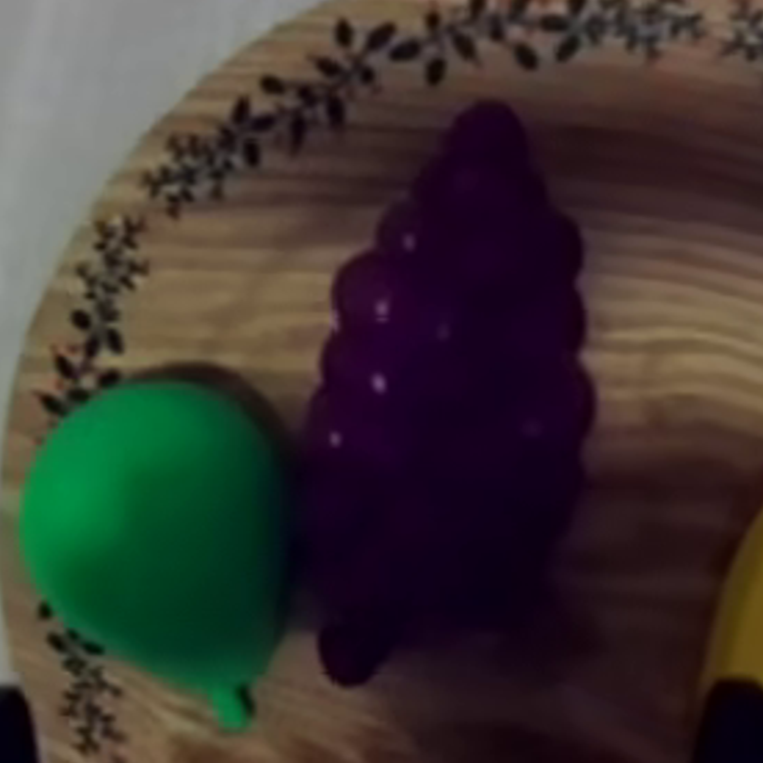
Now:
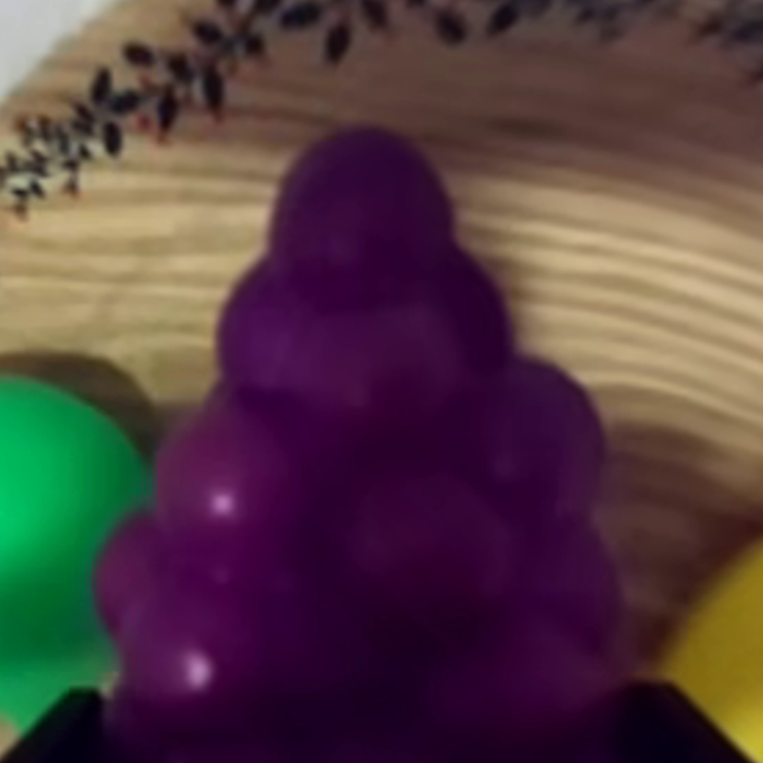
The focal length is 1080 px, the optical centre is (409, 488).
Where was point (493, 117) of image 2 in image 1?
[564, 126]
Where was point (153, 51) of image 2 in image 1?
[284, 82]
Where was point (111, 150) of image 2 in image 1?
[251, 162]
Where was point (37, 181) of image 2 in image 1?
[187, 188]
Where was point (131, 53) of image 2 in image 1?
[266, 84]
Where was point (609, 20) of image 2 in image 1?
[651, 45]
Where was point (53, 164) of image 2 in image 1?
[201, 174]
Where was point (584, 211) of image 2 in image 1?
[642, 198]
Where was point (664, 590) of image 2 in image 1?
[724, 511]
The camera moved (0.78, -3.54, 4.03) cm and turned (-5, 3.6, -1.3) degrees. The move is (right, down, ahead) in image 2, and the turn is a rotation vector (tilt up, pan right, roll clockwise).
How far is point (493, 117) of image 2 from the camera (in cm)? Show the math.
Same point in image 1: (564, 126)
Lens distortion: too large to triangulate
Depth by eye ≈ 20.0 cm
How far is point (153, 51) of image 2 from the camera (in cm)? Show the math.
Same point in image 1: (284, 82)
Lens distortion: too large to triangulate
Depth by eye ≈ 20.7 cm
